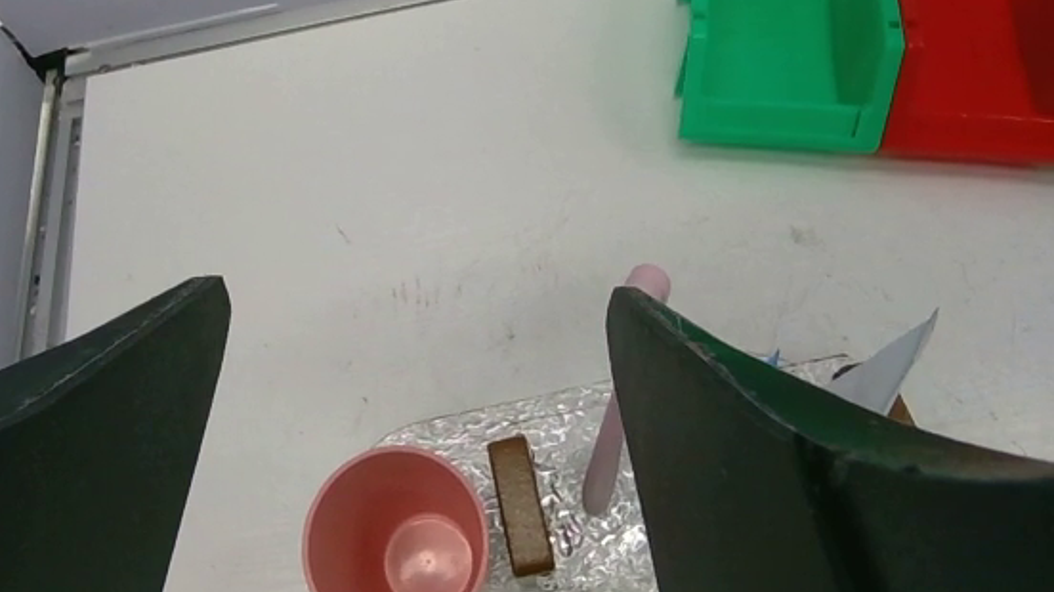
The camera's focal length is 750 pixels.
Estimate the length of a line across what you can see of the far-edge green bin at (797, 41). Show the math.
True span ≈ 12.1 cm
Edges: (689, 15), (899, 20)
Apparent span = √((899 − 689)² + (20 − 15)²) = 210 px
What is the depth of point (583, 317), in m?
0.459
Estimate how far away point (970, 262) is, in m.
0.446
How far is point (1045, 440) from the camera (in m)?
0.395
